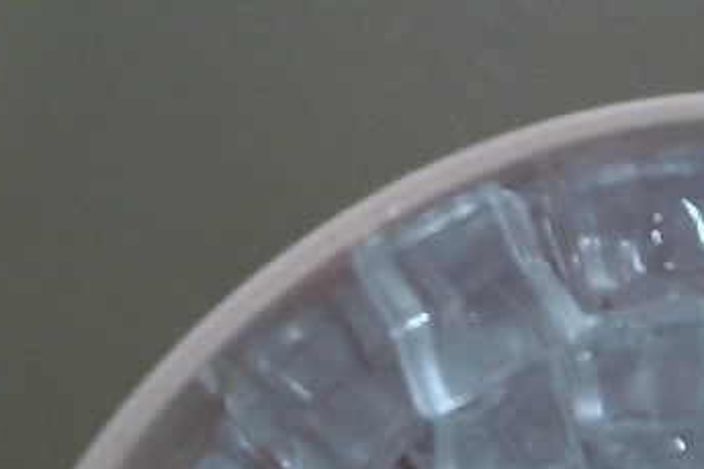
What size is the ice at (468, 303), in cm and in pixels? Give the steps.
True size: about 3.1 cm
Opposite edges: (423, 215), (505, 373)
Apparent size = sqrt((505 - 423)^2 + (373 - 215)^2) = 178 px
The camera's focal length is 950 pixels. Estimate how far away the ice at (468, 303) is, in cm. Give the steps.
Depth = focal length * true size / apparent size = 950 * 3.1 / 178 = 16.5 cm
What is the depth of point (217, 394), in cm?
16.3
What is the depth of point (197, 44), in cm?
20.7
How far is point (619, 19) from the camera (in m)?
0.219
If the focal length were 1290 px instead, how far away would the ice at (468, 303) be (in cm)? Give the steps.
Depth = focal length * true size / apparent size = 1290 * 3.1 / 178 = 22.5 cm
